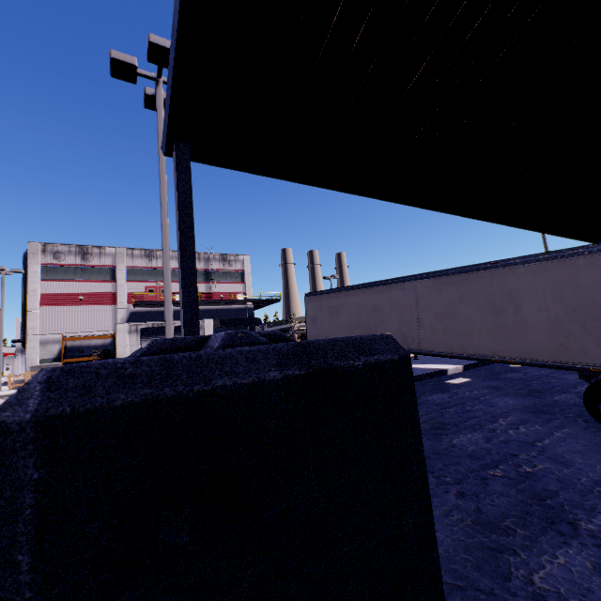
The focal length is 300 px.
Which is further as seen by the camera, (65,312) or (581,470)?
(65,312)

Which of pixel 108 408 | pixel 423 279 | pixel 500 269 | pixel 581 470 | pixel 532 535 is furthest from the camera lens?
pixel 423 279

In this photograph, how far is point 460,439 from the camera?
657cm

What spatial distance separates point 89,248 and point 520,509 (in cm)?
4243

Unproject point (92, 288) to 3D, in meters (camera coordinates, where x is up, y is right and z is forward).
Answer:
(1.35, -23.92, 34.56)

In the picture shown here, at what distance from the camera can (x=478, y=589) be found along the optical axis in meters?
3.00

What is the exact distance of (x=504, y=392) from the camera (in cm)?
993

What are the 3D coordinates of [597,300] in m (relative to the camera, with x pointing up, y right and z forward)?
(-0.01, 6.53, 6.60)

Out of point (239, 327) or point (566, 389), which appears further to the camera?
point (239, 327)

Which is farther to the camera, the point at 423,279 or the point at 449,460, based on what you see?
the point at 423,279

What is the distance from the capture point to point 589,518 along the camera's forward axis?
3.88m

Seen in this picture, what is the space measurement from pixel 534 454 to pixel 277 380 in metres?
7.26

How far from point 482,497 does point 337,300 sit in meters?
10.6

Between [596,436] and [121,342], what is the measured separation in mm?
31692

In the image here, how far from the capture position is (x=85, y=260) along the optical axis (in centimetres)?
3462

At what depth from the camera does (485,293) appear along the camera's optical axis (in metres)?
8.66

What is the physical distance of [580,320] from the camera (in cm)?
685

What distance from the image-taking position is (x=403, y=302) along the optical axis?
441 inches

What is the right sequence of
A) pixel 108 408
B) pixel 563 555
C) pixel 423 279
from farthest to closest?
pixel 423 279 > pixel 563 555 > pixel 108 408

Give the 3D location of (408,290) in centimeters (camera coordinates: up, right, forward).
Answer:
(36, 396, 1096)

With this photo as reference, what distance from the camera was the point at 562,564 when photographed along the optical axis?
127 inches

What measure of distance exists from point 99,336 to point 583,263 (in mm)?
38406

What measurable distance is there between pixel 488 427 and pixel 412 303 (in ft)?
15.5
